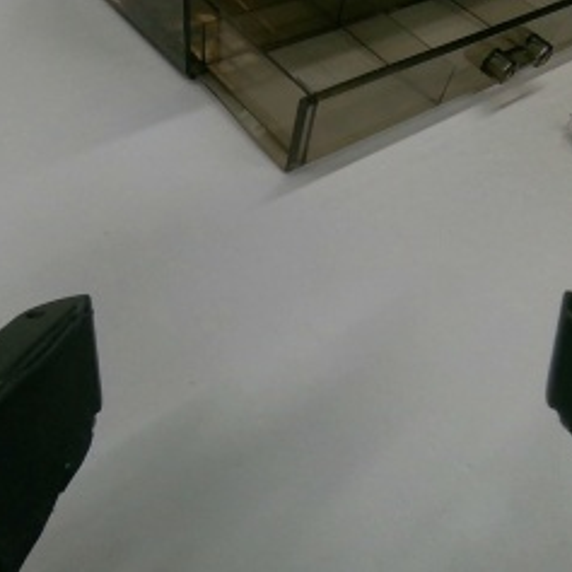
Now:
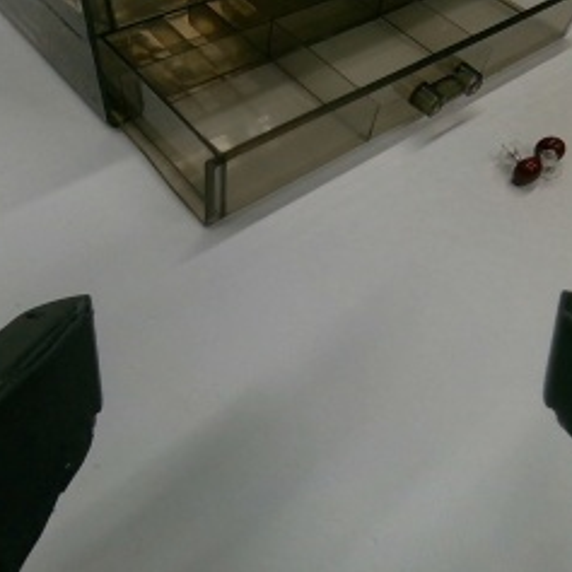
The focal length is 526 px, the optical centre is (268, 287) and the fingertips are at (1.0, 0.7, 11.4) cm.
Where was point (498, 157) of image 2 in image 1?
[566, 127]
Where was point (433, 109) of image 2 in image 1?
[505, 76]
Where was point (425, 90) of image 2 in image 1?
[499, 56]
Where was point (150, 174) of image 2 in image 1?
[229, 122]
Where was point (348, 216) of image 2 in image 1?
[423, 172]
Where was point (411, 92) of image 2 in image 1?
[484, 58]
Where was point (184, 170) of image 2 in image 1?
[264, 119]
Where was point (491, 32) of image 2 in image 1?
[555, 8]
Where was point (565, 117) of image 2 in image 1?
out of view
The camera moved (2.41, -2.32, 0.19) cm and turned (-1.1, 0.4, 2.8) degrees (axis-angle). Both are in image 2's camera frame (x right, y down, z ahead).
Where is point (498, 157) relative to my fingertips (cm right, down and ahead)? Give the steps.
Match in image 1: (566, 127)
Lens distortion: small
Corrected for the turn = (566, 127) rotated by (1.1, -0.4, -2.8) degrees = (555, 102)
Parallax in x = 555 − 498 = 57 px
Pixels from centre = 555 − 268 = 287 px
Depth = (focal length × move right − pixels from centre × move ahead) ÷ parallax = (526 × 2.41 − 287 × 0.19) ÷ 57 = (1267.66 − 54.53) ÷ 57 = 1213.13 ÷ 57 = 21.3 cm
Right of the camera = (x − centre x) × depth ÷ focal length = (498 − 268) × 21.3 ÷ 526 = 9.3 cm
Down from the camera = (y − centre y) × depth ÷ focal length = (157 − 287) × 21.3 ÷ 526 = -5.3 cm
Offset = (right, down, depth) − fingertips = (9.3, -5.3, 21.3) − (1.0, 0.7, 11.4) = (8.3, -6.0, 9.9) cm
Between the fingers? no
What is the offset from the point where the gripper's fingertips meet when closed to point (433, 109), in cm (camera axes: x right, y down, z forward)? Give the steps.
Match in image 1: (505, 76)
Lens distortion: small
Corrected for the turn = (505, 76) rotated by (1.1, -0.4, -2.8) degrees = (492, 54)
Parallax in x = 492 − 433 = 59 px
Pixels from centre = 492 − 268 = 224 px
Depth = (focal length × move right − pixels from centre × move ahead) ÷ parallax = (526 × 2.41 − 224 × 0.19) ÷ 59 = (1267.66 − 42.56) ÷ 59 = 1225.1 ÷ 59 = 20.8 cm
Right of the camera = (x − centre x) × depth ÷ focal length = (433 − 268) × 20.8 ÷ 526 = 6.5 cm
Down from the camera = (y − centre y) × depth ÷ focal length = (109 − 287) × 20.8 ÷ 526 = -7.0 cm
Offset = (right, down, depth) − fingertips = (6.5, -7.0, 20.8) − (1.0, 0.7, 11.4) = (5.5, -7.7, 9.4) cm
Between the fingers? no
